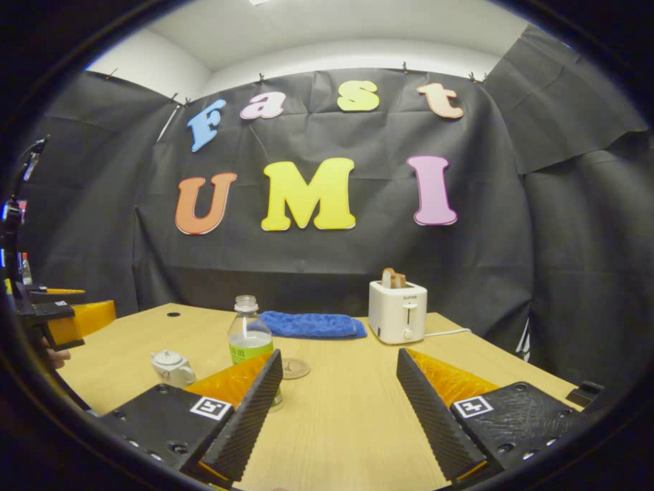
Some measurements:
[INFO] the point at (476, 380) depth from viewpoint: 7.6 cm
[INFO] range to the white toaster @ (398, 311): 51.1 cm
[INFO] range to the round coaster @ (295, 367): 41.6 cm
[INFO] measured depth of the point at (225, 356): 43.5 cm
